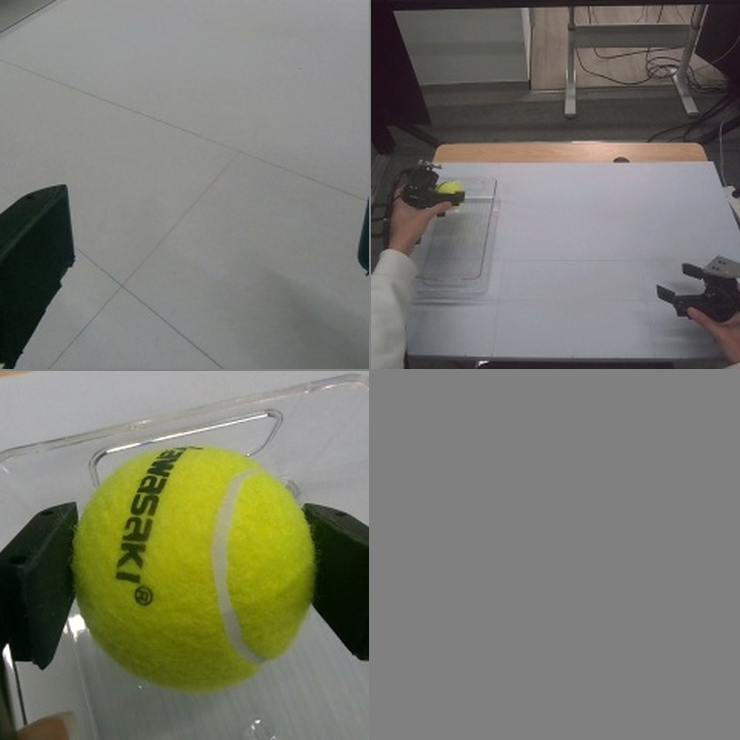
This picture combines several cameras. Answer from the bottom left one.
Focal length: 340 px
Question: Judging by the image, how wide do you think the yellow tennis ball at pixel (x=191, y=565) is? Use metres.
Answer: The yellow tennis ball at pixel (x=191, y=565): about 0.067m.

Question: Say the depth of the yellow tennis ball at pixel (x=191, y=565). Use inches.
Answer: Around 3.1in.

